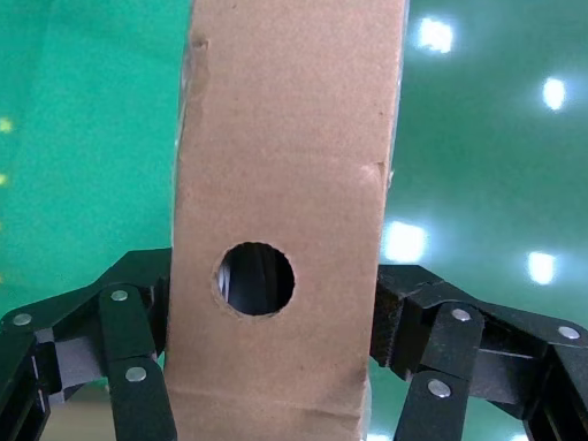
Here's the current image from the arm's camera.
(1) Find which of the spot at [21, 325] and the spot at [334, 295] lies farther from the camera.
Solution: the spot at [334, 295]
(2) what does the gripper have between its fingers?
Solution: it looks like it's holding a brown cardboard box.
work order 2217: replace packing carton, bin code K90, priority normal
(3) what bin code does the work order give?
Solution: it's K90
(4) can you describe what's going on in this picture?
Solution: a black two-fingered gripper is reaching in from the bottom corners, with a piece of brown cardboard, probably a box, between its fingers. the background is green, with a matte textured area on the left and a shiny surface reflecting bright lights on the right.
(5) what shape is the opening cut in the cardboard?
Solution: it's round.
